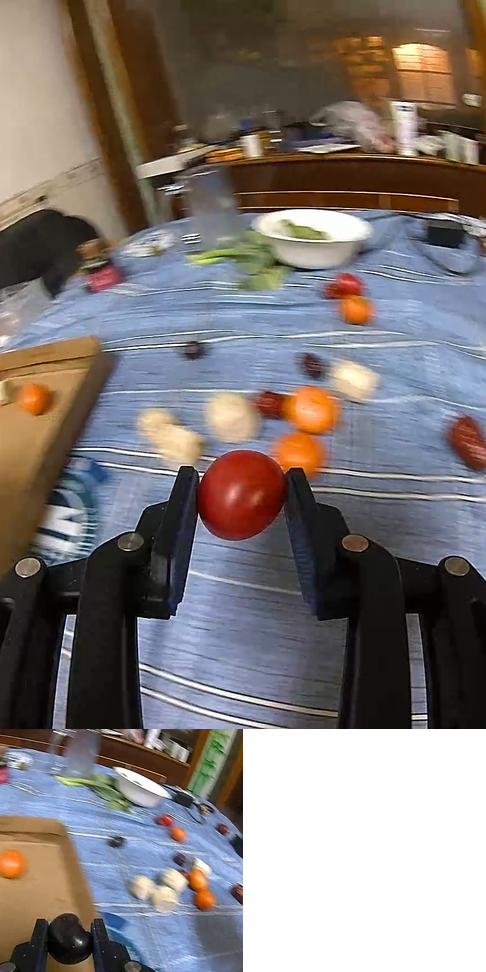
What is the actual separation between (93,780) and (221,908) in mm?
418

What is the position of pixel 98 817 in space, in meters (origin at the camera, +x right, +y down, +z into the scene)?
(-0.042, -0.063, 0.409)

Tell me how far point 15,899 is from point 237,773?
4.162ft

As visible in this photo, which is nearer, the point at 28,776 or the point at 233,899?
the point at 233,899

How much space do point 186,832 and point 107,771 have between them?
0.33 metres

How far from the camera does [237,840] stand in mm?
585

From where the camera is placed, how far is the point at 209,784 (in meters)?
1.26

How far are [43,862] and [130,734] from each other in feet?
3.05

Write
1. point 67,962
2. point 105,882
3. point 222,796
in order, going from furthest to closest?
point 222,796 > point 105,882 > point 67,962

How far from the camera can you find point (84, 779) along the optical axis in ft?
1.68

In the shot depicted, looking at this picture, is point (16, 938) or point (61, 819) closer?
point (16, 938)

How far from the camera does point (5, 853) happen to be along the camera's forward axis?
0.722ft

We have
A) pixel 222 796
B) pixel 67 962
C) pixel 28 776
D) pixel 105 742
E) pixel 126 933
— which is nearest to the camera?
pixel 67 962

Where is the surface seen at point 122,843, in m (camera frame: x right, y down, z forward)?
(0.002, -0.012, 0.357)

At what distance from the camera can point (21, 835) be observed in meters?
0.28

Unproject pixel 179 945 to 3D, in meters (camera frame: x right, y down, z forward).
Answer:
(0.076, 0.113, 0.245)

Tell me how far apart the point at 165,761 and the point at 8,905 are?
3.441ft

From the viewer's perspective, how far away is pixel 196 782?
1.26 m

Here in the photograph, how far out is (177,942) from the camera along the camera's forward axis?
24.9 centimetres

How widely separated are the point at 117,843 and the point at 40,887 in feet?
0.51

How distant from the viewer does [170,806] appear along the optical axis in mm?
622

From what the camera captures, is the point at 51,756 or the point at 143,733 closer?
the point at 51,756

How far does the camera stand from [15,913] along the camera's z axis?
0.19m
